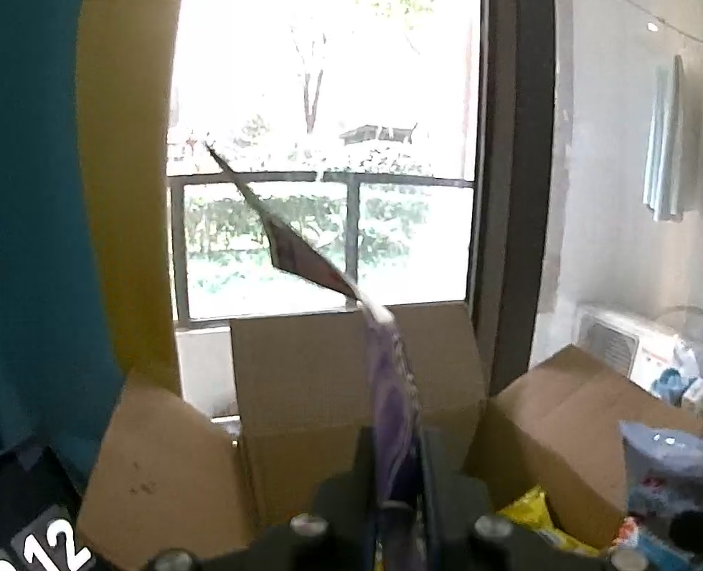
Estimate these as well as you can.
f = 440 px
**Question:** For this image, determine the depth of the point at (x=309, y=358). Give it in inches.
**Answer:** ~17.0 inches

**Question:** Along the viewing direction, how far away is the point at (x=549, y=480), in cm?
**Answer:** ~35.3 centimetres

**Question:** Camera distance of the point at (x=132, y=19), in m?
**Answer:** ~0.197 metres

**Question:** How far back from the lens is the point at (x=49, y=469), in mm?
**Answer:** ~281 millimetres

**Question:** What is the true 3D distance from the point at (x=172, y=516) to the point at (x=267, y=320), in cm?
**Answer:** ~24.6 centimetres

